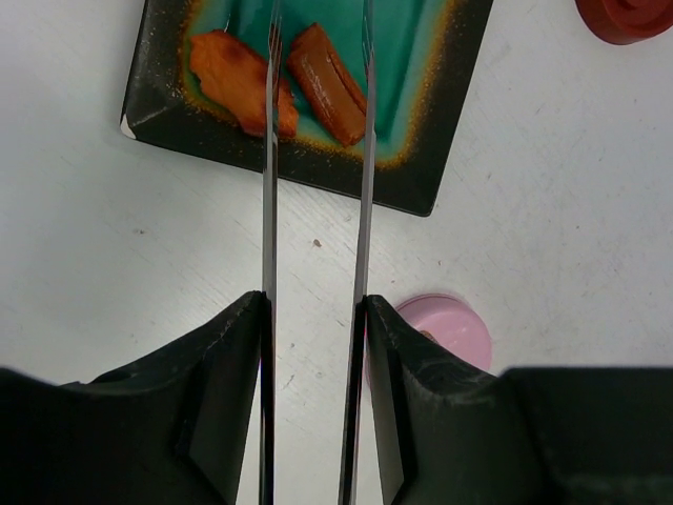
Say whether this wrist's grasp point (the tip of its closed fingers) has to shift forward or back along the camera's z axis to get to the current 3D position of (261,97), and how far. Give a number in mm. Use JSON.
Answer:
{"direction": "forward", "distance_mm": 92}

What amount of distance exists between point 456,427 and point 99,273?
26.9 cm

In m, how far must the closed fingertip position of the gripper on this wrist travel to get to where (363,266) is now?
0.167

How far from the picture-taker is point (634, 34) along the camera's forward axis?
33.5 cm

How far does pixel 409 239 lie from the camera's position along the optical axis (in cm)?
32.7

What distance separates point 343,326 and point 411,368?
0.812 ft

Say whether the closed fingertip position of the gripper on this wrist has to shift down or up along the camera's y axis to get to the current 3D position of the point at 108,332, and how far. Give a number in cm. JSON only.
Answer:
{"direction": "down", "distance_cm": 3.4}

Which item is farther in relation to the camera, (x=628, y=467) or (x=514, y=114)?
(x=514, y=114)

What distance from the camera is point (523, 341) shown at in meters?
0.386

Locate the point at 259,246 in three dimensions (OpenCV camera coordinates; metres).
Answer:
(-0.049, -0.007, 0.291)

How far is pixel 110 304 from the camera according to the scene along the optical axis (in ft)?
0.883

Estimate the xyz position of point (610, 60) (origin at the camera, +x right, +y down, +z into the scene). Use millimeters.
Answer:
(242, -168, 350)

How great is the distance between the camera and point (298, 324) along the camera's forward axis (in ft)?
1.026

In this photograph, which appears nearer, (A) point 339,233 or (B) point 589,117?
(A) point 339,233

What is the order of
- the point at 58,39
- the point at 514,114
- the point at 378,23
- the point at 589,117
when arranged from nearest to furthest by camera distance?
the point at 58,39
the point at 378,23
the point at 514,114
the point at 589,117

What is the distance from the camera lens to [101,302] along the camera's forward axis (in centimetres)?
26.7

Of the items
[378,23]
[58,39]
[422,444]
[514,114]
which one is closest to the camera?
[422,444]

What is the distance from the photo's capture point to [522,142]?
1.115 ft

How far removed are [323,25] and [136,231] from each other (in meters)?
0.179

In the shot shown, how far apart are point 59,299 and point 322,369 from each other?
0.190 m

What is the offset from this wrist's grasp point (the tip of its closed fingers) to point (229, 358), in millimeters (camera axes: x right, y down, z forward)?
(-20, 9, -44)

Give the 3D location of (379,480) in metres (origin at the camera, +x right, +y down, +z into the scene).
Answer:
(0.045, 0.201, 0.368)

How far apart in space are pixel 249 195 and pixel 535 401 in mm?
263

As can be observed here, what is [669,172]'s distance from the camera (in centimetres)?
39.9

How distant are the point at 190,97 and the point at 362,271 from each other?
166 millimetres

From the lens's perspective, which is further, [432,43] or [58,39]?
[432,43]

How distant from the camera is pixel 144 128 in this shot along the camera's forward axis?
23.2cm
